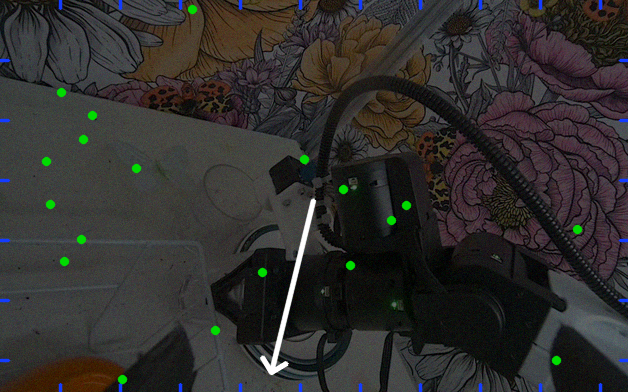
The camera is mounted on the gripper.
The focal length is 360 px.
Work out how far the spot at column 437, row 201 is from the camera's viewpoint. 70.5 centimetres
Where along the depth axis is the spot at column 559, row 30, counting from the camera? 54.8 centimetres
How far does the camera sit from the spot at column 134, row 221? 49.7 centimetres
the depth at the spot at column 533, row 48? 57.7 centimetres
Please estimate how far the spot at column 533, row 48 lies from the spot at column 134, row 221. 66.9 centimetres
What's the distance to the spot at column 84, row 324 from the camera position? 40.8 centimetres
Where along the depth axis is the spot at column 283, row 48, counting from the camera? 64.8 centimetres
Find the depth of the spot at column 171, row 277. 48.7 centimetres
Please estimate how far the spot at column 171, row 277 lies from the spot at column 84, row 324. 9.6 centimetres
